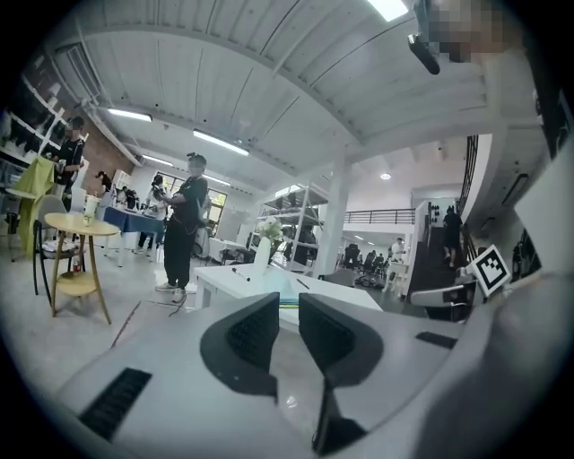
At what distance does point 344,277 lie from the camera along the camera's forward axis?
1.779 meters

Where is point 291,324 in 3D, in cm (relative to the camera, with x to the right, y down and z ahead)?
(0.7, 28.3, 35.2)

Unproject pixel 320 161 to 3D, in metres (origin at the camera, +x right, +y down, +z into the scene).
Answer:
(0.680, -1.472, 2.765)

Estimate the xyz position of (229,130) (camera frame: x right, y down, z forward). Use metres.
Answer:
(-1.265, -2.059, 2.333)

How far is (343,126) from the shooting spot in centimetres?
159.5

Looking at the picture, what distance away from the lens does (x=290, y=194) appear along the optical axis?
7.330ft

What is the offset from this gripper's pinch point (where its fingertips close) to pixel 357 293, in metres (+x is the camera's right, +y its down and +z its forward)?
(0.403, 0.342, 0.617)

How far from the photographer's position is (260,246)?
28.00 inches

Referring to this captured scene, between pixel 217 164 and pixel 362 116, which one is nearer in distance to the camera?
pixel 362 116

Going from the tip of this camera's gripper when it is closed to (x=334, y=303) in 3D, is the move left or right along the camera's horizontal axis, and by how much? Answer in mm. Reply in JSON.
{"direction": "right", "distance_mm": 24}

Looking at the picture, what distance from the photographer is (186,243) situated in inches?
53.03

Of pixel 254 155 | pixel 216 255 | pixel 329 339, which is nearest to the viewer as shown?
pixel 329 339

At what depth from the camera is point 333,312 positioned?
73 millimetres

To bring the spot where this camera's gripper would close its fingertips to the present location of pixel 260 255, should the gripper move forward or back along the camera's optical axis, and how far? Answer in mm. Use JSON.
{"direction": "forward", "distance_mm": 584}

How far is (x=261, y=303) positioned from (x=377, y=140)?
101.98 inches

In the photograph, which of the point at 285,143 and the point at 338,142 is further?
the point at 285,143

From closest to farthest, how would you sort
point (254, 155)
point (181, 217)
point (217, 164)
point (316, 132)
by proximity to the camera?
point (181, 217) < point (316, 132) < point (254, 155) < point (217, 164)

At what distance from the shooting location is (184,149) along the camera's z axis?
10.017 ft

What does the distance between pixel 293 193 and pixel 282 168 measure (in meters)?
1.461

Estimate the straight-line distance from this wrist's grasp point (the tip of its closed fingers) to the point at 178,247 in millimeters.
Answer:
1766

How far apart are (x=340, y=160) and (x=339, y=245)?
1.517 m

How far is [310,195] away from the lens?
227.4 centimetres

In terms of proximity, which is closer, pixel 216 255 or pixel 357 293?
pixel 357 293

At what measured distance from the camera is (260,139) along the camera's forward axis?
8.321 feet

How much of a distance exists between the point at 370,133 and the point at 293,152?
1636 mm

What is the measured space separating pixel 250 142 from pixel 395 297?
4.775m

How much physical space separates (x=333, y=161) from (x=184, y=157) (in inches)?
171.77
